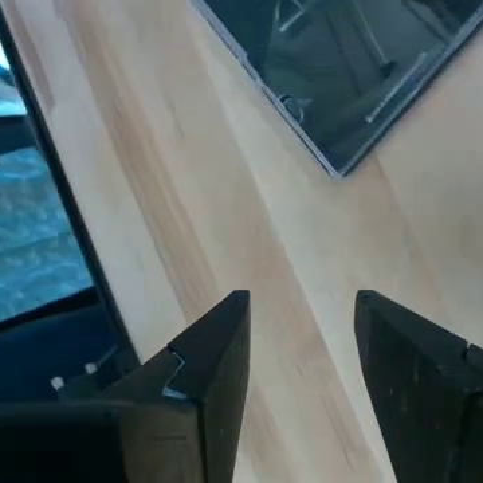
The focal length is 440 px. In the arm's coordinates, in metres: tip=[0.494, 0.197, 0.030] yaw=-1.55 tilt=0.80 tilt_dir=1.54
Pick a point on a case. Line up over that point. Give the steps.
Case: at (353, 61)
Where the gripper would land: (377, 284)
Error right in the image ≈ -0.013 m
Error up in the image ≈ 0.061 m
Image right, in the arm's axes = (cos(yaw), sin(yaw)) = (cos(-1.55), sin(-1.55)) = (0.021, -1.000)
Image up, in the arm's axes = (-sin(yaw), cos(yaw)) = (1.000, 0.021)
Move = error right · image right + error up · image up = -0.013 · (0.021, -1.000) + 0.061 · (1.000, 0.021) = (0.061, 0.014) m
New position = tip + move = (0.494, 0.197) + (0.061, 0.014) = (0.555, 0.211) m
Distance to move = √(0.061² + 0.014²) = 0.063 m
Lined up before the move (within 0.02 m)? 0.063 ≥ 0.02, so no
